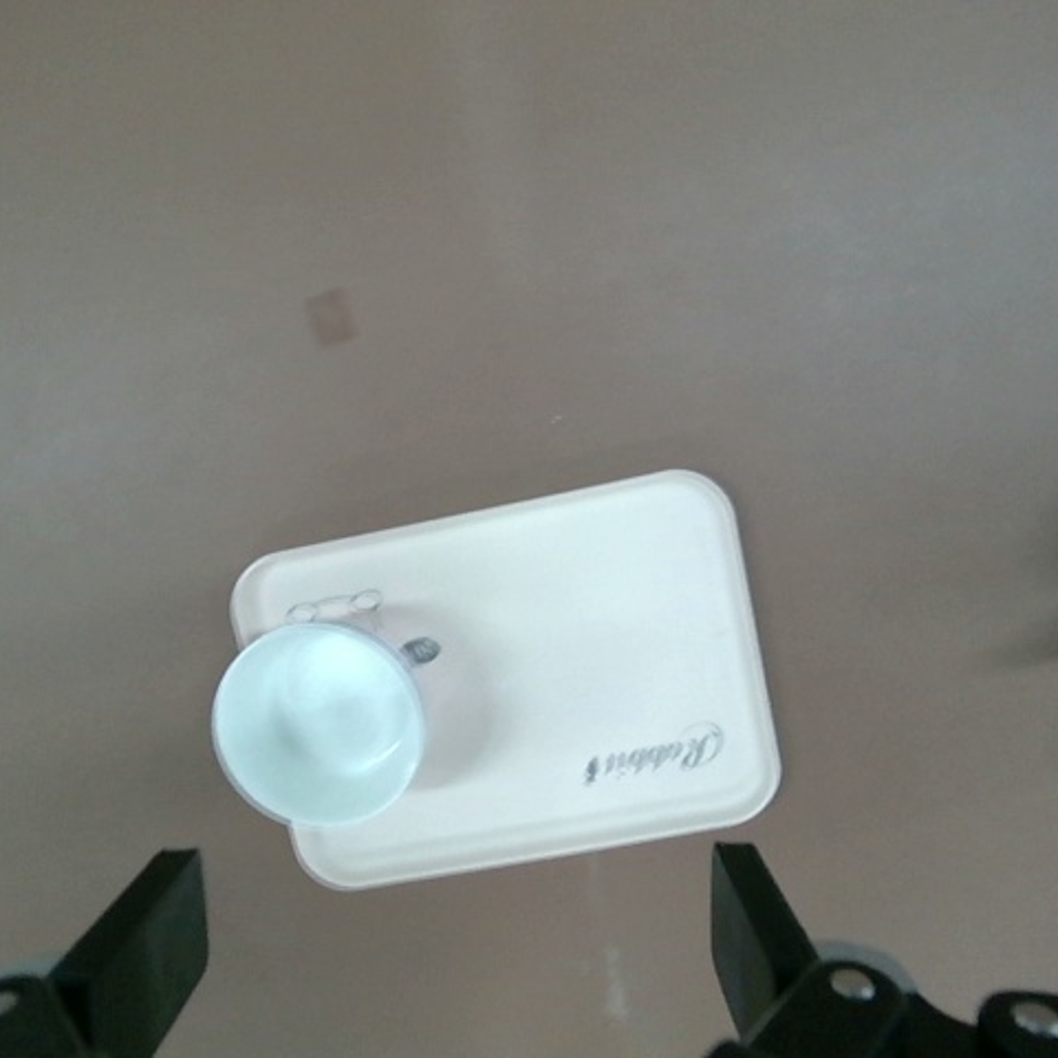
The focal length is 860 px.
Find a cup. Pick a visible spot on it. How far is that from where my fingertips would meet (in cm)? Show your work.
Where the fingertips would meet: at (462, 861), depth ~ 16.4 cm
Cup: at (320, 717), depth ~ 52.0 cm
Forward = object depth - fingertip depth = 52.0 - 16.4 = 35.6 cm
Right of the fingertips ~ -10.9 cm
Down from the fingertips ~ 4.7 cm
Total distance = sqrt(forward**2 + right**2 + down**2) = sqrt(35.6**2 + (-10.9)**2 + 4.7**2) = 37.5 cm
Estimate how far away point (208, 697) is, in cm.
54.2
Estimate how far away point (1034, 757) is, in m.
0.509
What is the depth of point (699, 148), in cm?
47.2
